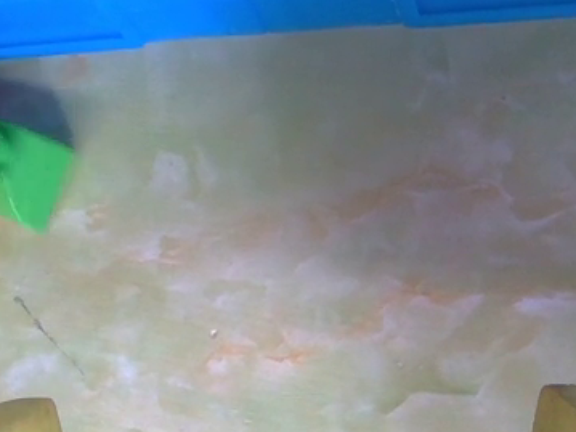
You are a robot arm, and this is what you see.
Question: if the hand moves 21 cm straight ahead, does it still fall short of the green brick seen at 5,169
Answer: no

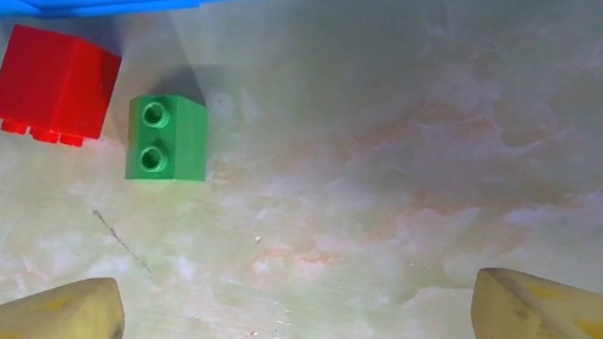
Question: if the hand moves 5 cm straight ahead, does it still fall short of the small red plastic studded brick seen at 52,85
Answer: yes

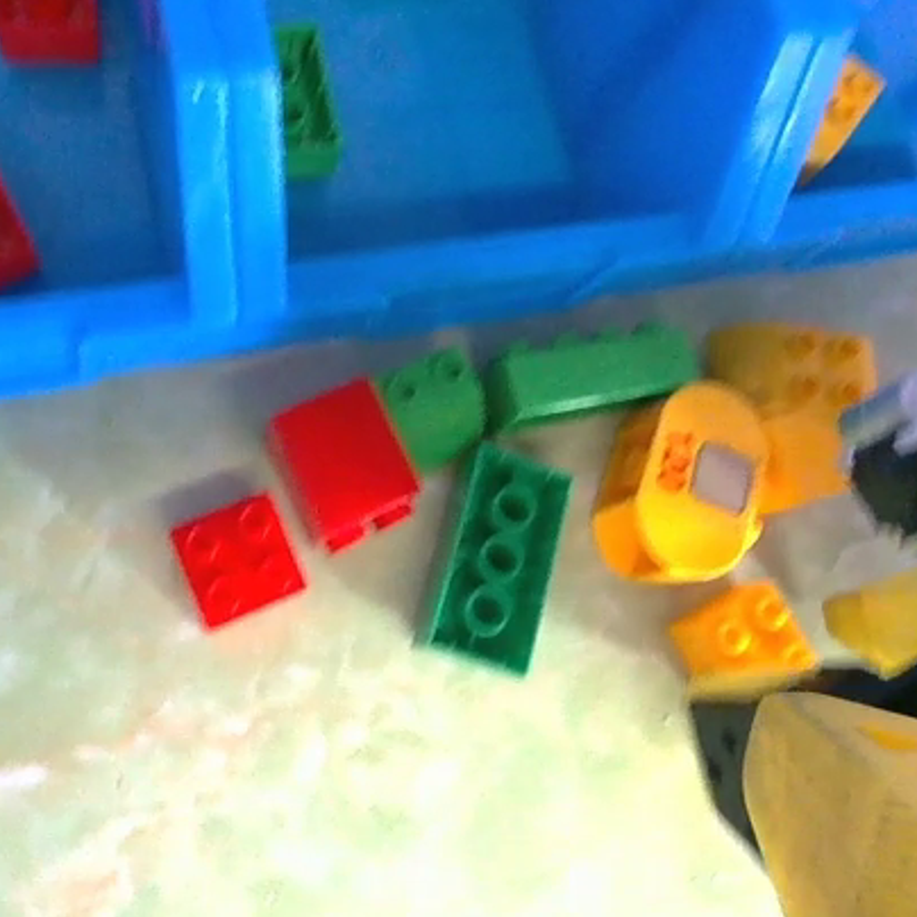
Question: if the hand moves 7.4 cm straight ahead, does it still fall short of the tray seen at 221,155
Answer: yes

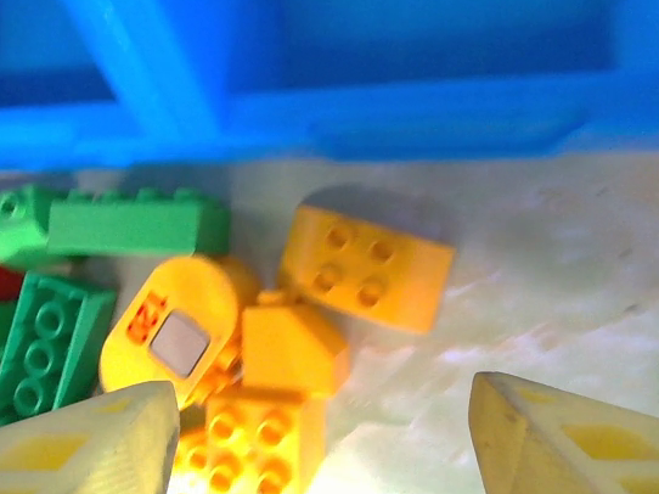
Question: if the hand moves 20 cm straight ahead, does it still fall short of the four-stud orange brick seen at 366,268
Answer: no

